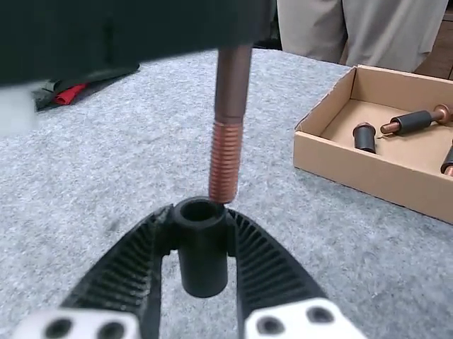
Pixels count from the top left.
Q1. Tell me the distance from the camera to the box at (401, 174).
a: 10 inches
b: 5 inches
A1. a: 10 inches

Q2. Measure the copper bolt at (233, 63) for me, longest side.
a: 4 inches
b: 2 inches
A2. b: 2 inches

Q3. Depth to the copper bolt at (233, 63), please.
a: 2 inches
b: 4 inches
A3. b: 4 inches

